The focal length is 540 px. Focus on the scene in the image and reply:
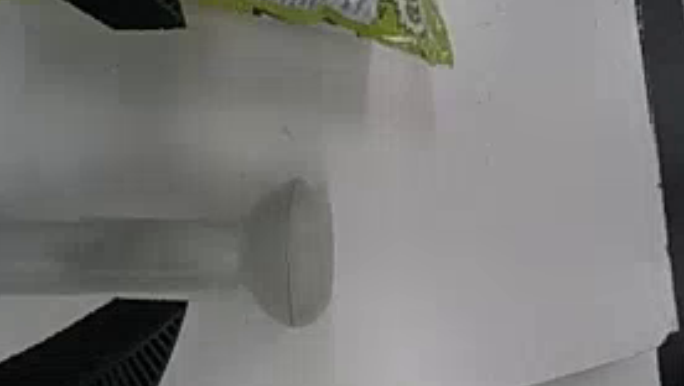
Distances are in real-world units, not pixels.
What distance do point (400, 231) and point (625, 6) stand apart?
35.1 centimetres

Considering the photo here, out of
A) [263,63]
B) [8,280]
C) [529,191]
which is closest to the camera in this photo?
[8,280]

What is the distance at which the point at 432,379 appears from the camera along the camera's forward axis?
0.343 metres

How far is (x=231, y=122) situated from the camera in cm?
29.2

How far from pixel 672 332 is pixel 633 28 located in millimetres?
1657

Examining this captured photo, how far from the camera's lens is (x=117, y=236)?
253 mm

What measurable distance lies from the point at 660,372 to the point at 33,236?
1979 millimetres

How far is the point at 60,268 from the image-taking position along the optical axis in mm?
239

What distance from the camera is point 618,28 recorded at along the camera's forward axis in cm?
48.5

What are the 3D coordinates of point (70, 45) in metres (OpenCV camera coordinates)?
(-0.127, -0.070, 0.256)

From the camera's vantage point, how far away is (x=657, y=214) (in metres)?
0.487

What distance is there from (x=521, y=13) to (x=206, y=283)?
320mm

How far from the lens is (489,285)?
14.73 inches

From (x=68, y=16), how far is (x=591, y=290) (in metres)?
0.408

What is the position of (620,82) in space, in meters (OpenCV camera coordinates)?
(0.259, -0.102, 0.478)

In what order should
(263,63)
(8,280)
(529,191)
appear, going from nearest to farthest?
1. (8,280)
2. (263,63)
3. (529,191)

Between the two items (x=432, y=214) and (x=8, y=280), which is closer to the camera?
(x=8, y=280)

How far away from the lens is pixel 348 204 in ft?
1.061

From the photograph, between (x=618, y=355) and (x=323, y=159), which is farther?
(x=618, y=355)

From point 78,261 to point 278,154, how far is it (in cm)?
11.3

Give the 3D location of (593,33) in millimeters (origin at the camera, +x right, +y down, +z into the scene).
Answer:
(228, -145, 465)

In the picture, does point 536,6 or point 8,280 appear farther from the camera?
point 536,6

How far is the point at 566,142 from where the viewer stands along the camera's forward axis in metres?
0.430
